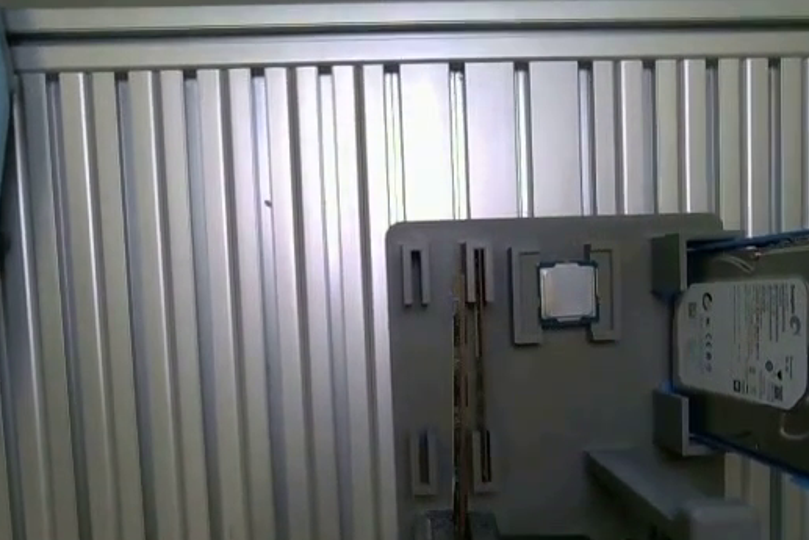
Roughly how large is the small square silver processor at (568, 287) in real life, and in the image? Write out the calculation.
True size ≈ 3.6 cm
Edges: (568, 262), (568, 324)
Size in pixels = 324 − 262 = 62 px
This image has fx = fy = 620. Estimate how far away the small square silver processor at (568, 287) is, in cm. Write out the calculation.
Distance = focal length × true size ÷ size in pixels = 620 × 3.6 ÷ 62 = 36.0 cm
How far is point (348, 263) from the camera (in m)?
0.374
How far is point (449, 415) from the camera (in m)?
0.373
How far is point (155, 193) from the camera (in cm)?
36.7
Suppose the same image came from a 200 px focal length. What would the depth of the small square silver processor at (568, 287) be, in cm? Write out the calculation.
Distance = focal length × true size ÷ size in pixels = 200 × 3.6 ÷ 62 = 11.6 cm
